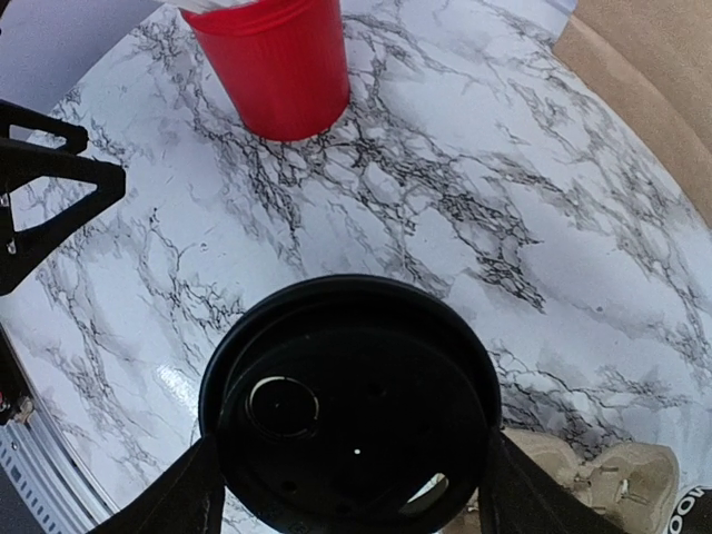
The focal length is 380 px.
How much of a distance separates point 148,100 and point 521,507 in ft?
1.416

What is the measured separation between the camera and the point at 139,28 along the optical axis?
0.371m

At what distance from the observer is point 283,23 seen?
19.0cm

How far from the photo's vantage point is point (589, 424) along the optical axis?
0.253 metres

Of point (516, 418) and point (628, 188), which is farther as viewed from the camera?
point (628, 188)

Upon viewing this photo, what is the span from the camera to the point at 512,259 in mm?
286

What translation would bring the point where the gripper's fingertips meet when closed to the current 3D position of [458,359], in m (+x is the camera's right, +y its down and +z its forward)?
(0.028, -0.027, 0.002)

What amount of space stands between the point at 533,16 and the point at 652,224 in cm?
26.3

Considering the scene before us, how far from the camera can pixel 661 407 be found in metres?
0.249

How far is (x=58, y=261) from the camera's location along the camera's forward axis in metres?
0.310

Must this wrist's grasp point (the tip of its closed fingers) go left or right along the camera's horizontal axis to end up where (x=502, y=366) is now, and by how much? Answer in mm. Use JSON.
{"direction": "right", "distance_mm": 116}

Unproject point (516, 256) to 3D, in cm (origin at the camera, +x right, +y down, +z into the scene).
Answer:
(13.5, -0.6, 28.6)

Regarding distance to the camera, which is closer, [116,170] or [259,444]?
[259,444]

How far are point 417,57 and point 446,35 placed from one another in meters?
0.048

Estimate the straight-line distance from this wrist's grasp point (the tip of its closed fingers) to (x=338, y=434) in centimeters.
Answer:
1.1

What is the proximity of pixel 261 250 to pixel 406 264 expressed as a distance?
0.113 metres

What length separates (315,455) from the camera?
0.089 m

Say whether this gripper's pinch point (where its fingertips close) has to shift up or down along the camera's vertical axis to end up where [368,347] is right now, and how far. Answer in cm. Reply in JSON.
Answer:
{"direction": "up", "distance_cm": 3.2}

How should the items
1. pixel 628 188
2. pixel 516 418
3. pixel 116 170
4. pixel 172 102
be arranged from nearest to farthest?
pixel 116 170 < pixel 516 418 < pixel 628 188 < pixel 172 102

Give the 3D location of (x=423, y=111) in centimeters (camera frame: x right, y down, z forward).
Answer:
(6.7, -13.4, 31.7)

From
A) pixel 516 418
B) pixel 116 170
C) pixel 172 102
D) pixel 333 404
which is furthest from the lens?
pixel 172 102

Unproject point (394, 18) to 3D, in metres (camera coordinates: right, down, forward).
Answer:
(0.049, -0.257, 0.344)

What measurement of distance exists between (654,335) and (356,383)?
0.326 m

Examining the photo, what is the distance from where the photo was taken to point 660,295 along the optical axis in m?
0.270

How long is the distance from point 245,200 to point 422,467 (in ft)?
0.868

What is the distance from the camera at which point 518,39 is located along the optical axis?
0.333m
